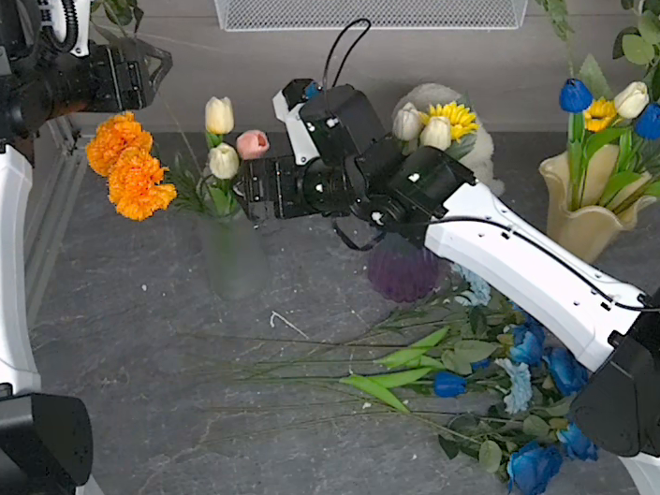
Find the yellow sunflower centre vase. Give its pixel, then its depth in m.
(462, 120), 0.857 m
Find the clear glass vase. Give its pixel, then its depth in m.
(239, 258), 1.044 m
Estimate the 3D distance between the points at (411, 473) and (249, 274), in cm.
35.9
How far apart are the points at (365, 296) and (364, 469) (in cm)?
24.9
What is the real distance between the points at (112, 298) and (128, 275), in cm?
4.2
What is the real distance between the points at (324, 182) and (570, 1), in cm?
40.7
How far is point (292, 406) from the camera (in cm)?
91.0
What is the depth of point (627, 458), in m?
0.566
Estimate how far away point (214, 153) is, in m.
0.775
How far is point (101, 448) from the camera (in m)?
0.878
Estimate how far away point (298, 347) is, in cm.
96.4
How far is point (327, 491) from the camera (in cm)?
84.1
